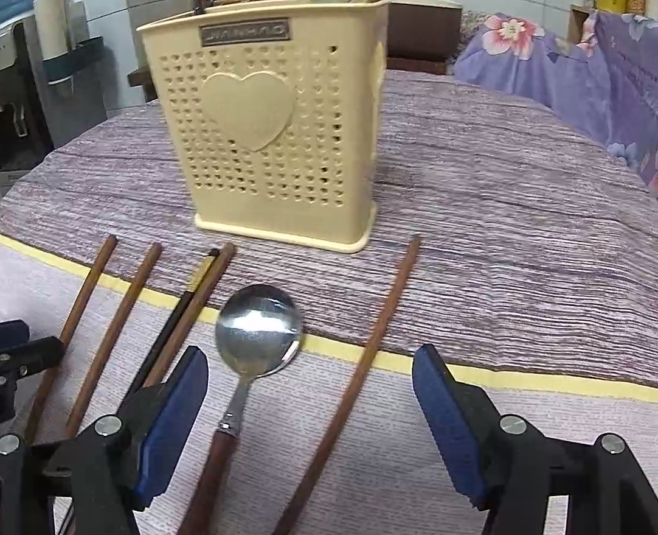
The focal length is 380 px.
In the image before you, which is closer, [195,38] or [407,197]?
[195,38]

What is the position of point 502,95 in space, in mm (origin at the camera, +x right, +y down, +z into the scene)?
(265, -254, 477)

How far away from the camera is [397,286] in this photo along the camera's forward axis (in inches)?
8.68

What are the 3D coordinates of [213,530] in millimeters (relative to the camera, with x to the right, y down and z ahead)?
(-47, 112, 124)

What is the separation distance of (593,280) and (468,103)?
0.338m

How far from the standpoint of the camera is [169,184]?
12.76 inches

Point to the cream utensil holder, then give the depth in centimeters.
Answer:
(273,136), 20.1 centimeters

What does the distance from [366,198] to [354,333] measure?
86mm

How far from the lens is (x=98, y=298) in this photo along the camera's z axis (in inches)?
8.71

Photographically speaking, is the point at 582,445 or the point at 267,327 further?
the point at 267,327

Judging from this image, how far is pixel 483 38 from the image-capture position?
644 millimetres

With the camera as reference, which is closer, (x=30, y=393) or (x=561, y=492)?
(x=561, y=492)

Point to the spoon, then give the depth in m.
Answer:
(242, 379), 0.180 m

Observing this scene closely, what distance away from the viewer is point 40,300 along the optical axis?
21.8 cm

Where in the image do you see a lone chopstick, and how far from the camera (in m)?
(346, 409), 0.168 m

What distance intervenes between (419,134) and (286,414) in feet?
1.068

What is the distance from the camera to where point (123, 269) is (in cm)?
24.2

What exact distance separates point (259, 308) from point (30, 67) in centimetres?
93.7

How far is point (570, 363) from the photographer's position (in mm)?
173

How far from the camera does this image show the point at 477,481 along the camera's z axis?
2.67 inches
